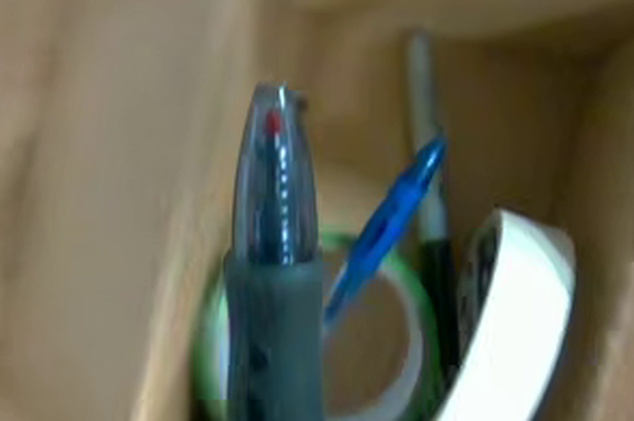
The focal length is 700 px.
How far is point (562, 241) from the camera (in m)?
0.235
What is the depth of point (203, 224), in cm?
22.9
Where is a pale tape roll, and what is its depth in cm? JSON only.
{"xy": [519, 269], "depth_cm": 22.0}
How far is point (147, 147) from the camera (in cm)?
23.2
